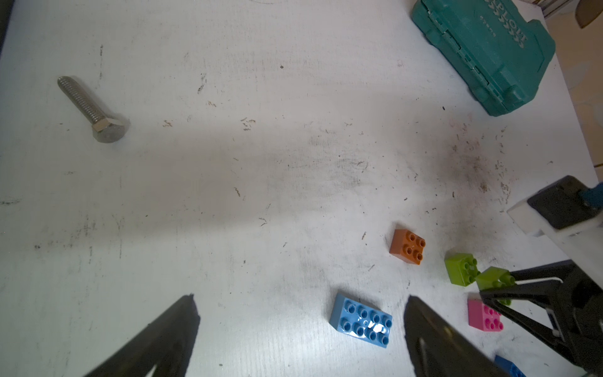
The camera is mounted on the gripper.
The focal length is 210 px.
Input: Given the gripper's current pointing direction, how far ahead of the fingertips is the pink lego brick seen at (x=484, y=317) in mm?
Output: 114 mm
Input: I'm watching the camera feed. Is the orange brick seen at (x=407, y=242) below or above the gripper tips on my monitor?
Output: above
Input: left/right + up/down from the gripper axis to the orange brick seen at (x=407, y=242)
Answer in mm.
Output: 134 mm to the right / 87 mm down
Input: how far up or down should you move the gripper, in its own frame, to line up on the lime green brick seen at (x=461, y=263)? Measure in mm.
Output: 121 mm down
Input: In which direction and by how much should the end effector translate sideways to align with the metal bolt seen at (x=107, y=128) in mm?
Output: 175 mm to the left
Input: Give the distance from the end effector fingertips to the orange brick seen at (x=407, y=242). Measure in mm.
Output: 214 mm
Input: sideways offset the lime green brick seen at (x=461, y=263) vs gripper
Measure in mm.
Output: 215 mm to the right
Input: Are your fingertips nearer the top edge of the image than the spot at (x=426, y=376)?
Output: yes
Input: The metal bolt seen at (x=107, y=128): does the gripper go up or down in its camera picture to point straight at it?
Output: up
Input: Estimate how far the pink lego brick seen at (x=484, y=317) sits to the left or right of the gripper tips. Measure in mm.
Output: 247 mm to the right
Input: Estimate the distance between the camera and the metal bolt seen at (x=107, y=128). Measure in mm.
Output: 191 mm
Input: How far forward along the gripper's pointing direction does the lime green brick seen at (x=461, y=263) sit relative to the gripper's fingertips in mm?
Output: 143 mm
